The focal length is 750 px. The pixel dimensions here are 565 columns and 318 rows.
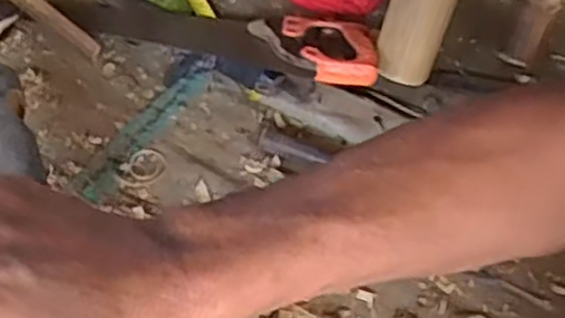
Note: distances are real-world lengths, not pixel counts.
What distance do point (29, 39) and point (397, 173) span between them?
667 mm

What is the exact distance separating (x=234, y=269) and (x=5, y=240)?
0.276ft

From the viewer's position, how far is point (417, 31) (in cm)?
82.9

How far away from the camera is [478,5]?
0.98m

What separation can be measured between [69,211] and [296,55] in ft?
1.86

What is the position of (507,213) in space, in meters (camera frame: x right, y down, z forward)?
(0.100, 0.024, 0.334)

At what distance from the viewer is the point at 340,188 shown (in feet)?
1.04

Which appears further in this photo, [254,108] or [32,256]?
[254,108]

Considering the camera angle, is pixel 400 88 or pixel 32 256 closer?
pixel 32 256

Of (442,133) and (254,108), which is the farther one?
(254,108)

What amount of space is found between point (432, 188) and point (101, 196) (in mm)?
489

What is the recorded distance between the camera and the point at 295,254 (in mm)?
300

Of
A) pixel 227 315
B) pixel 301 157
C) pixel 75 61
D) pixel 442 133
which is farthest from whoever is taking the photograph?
pixel 75 61

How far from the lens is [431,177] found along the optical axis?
32.7 cm

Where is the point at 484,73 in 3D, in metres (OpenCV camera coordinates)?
(0.244, -0.104, 0.904)

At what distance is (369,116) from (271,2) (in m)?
0.22

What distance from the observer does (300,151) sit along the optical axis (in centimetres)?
79.1

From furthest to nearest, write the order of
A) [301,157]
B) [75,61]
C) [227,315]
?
[75,61] > [301,157] > [227,315]

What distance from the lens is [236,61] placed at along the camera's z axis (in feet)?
2.73

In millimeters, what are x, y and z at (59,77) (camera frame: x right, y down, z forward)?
(-251, -92, 850)

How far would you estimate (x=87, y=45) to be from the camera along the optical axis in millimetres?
833

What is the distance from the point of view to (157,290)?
277mm
